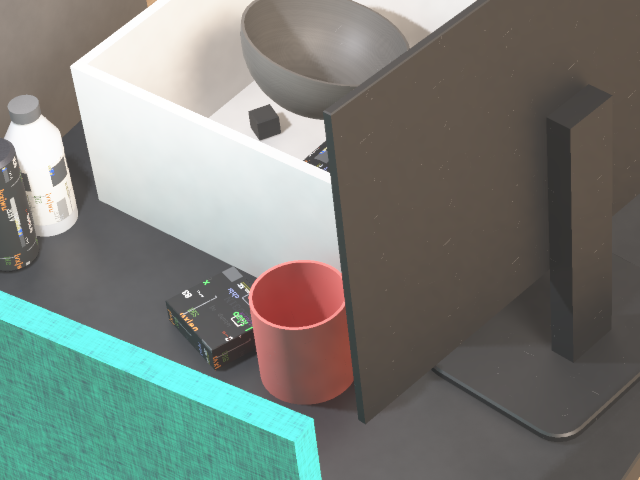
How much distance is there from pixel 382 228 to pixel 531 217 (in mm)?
206

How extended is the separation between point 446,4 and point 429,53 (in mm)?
513

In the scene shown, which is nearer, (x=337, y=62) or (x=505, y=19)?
(x=505, y=19)

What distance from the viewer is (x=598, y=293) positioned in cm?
183.2

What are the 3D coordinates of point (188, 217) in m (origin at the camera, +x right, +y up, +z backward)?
(-0.127, 0.022, -2.006)

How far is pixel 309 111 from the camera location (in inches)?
76.42

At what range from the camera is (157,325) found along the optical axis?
6.408 ft

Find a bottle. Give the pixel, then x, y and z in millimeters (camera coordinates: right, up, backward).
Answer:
(42, 167), at (-269, 70, -2005)

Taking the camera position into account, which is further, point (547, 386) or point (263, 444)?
point (547, 386)

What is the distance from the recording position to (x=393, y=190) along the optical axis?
157.2 centimetres

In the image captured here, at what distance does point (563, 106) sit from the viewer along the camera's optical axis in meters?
1.696

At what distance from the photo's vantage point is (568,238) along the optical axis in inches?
69.16

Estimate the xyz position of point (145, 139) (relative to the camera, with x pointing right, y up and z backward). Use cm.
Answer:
(-16.6, 9.6, -197.4)

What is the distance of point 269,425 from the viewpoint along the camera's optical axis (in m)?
1.182

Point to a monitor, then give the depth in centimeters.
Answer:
(495, 208), 169.3 centimeters

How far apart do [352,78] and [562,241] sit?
0.358m

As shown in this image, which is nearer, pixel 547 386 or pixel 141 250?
pixel 547 386

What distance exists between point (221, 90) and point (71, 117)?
0.400m

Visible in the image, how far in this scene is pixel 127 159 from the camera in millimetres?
2016
